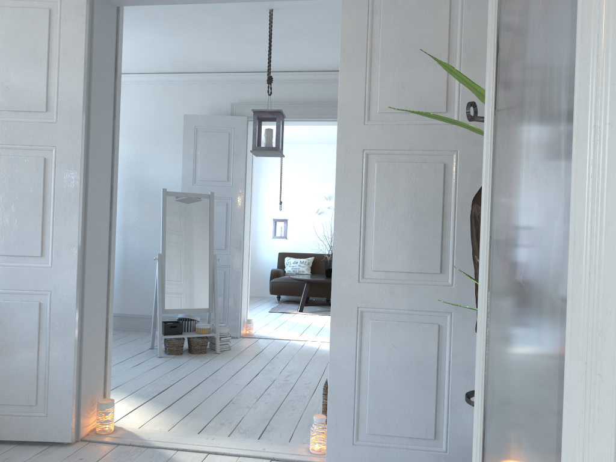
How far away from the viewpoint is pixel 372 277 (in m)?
2.43

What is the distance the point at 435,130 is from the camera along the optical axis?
2.38 meters

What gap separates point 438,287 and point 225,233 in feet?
11.7

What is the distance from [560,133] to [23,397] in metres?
2.98

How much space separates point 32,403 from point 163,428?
2.26ft

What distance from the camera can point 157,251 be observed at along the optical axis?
586cm

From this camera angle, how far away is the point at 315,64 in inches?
209

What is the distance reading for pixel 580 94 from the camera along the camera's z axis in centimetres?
43

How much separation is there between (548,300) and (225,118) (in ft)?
12.9

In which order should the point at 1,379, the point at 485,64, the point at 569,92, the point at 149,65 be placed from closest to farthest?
the point at 485,64
the point at 1,379
the point at 569,92
the point at 149,65

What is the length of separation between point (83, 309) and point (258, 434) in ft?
3.74

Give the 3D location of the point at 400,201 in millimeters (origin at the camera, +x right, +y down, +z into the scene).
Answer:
(416, -178, 2401)

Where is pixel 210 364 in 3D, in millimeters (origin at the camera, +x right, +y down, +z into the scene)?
(-814, 1033, 4442)

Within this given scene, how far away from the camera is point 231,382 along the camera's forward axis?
12.9ft

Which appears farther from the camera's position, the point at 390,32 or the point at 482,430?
the point at 390,32

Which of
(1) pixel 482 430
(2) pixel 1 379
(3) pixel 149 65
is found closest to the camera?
(1) pixel 482 430

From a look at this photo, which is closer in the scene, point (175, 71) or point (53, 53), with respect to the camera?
point (53, 53)

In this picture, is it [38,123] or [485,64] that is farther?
[38,123]

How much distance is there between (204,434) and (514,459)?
5.11ft

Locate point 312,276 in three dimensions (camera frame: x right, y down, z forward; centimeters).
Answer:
(7, 56, 839)

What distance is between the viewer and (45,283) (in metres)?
2.64

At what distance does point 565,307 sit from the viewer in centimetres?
282

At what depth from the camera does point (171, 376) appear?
13.2ft
